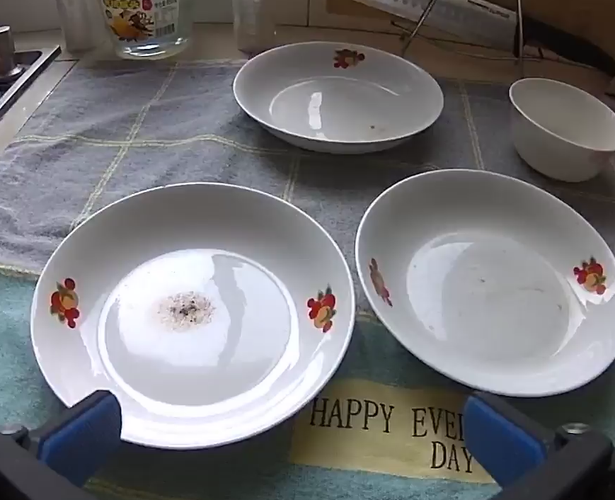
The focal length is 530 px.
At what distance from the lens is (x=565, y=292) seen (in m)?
0.331

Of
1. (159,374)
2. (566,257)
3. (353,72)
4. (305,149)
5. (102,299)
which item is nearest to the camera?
(159,374)

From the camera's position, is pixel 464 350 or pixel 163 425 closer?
pixel 163 425

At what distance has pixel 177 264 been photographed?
33.3 centimetres

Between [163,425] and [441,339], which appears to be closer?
[163,425]

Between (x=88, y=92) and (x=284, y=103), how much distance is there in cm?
20.4

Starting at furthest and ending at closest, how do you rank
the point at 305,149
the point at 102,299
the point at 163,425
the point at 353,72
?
the point at 353,72, the point at 305,149, the point at 102,299, the point at 163,425

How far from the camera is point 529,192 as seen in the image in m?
0.364

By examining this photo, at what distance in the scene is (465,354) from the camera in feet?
0.975

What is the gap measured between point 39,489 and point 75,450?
0.041 meters

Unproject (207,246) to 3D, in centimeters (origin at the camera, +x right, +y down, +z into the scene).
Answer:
(-6.6, -0.2, 34.2)

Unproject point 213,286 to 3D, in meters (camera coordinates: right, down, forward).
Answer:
(-0.058, 0.022, 0.323)

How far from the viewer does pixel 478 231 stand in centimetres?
36.7

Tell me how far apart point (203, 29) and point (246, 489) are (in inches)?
21.64

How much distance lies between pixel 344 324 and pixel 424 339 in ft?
0.174

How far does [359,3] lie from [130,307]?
1.290 feet

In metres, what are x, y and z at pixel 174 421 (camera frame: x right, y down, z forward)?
(-0.069, 0.088, 0.257)

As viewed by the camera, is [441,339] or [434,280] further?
[434,280]

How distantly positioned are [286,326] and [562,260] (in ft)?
0.660

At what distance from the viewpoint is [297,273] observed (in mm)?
325

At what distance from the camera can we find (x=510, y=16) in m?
0.486

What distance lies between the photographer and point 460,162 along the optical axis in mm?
434

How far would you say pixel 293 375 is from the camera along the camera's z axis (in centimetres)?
27.7
